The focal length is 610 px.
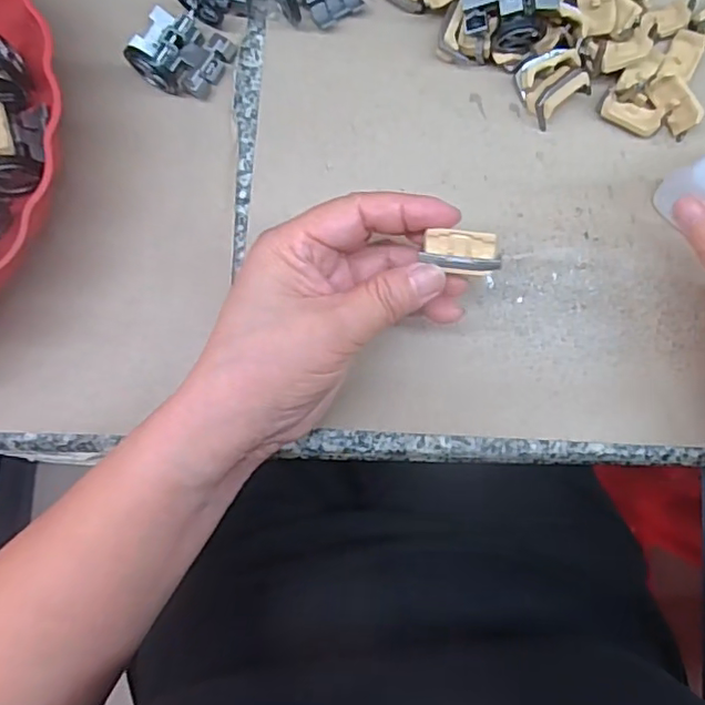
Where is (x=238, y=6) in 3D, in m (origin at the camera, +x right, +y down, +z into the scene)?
(-0.059, -0.182, 0.320)

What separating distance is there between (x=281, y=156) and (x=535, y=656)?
256 mm

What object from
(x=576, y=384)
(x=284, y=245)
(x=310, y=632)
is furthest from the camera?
(x=576, y=384)

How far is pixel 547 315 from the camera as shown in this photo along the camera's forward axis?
30.6 centimetres

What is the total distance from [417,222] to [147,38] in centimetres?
18.5

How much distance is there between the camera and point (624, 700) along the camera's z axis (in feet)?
0.69

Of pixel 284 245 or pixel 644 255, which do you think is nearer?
pixel 284 245

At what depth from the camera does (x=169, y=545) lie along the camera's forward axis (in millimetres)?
262

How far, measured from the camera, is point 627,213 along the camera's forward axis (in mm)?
308

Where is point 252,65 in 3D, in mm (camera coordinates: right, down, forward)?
(-53, -152, 324)

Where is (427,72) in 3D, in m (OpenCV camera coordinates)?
(0.040, -0.149, 0.318)

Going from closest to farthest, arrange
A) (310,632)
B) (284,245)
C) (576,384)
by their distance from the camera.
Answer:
(284,245)
(310,632)
(576,384)

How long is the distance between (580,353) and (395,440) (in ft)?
0.34

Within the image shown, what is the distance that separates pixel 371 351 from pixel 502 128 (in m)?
0.14

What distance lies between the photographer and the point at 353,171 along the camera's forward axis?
31.6 centimetres

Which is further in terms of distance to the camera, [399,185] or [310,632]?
[399,185]

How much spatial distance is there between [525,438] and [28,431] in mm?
242

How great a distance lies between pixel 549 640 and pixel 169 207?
0.862 feet

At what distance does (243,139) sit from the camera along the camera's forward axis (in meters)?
0.32

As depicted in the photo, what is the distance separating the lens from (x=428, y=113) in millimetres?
316

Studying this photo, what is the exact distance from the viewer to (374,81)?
0.32m

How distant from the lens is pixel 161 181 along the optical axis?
1.019ft

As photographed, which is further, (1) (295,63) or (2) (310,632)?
(1) (295,63)
